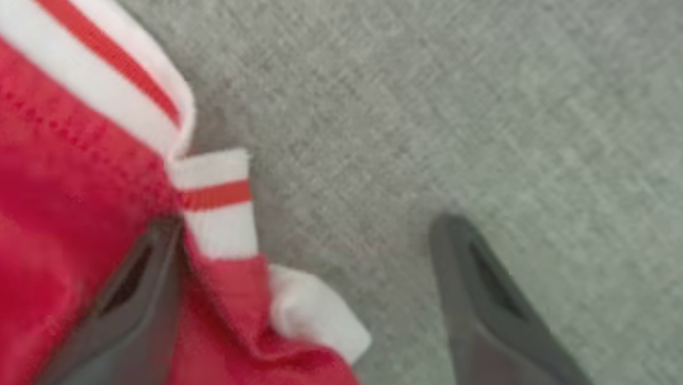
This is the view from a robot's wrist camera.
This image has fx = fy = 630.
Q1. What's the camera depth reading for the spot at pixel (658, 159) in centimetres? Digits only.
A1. 11

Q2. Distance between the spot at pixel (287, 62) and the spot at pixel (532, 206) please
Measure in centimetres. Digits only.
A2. 5

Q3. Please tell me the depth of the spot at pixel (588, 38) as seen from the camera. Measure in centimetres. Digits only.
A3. 10

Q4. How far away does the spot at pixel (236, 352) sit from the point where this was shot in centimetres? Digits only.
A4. 10

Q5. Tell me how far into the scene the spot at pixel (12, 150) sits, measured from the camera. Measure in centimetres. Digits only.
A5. 9

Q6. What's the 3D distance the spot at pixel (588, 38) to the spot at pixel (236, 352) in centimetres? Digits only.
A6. 8

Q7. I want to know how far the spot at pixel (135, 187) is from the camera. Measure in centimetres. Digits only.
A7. 9

